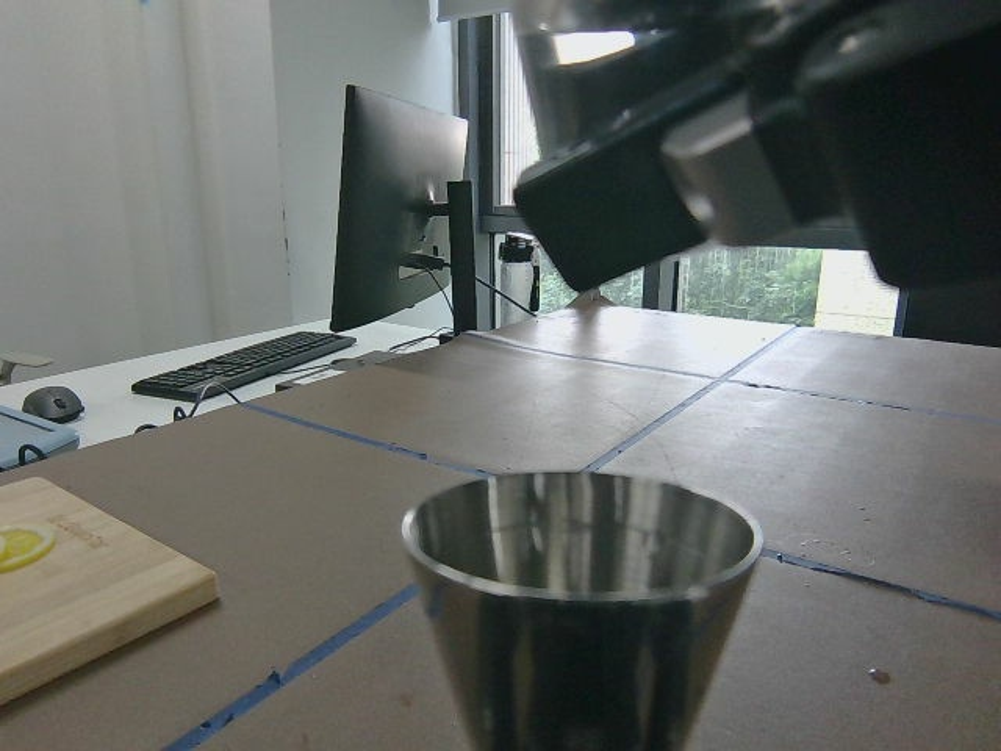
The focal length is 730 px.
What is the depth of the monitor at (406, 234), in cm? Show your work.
True size: about 31.0 cm
Endpoints: (401, 310), (415, 105)
Apparent size = sqrt((415 - 401)^2 + (310 - 105)^2) = 205 px
Distance = focal length * true size / apparent size = 730 * 31.0 / 205 = 110.4 cm
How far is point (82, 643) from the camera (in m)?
0.365
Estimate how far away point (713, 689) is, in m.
0.353
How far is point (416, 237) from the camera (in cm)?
117.4
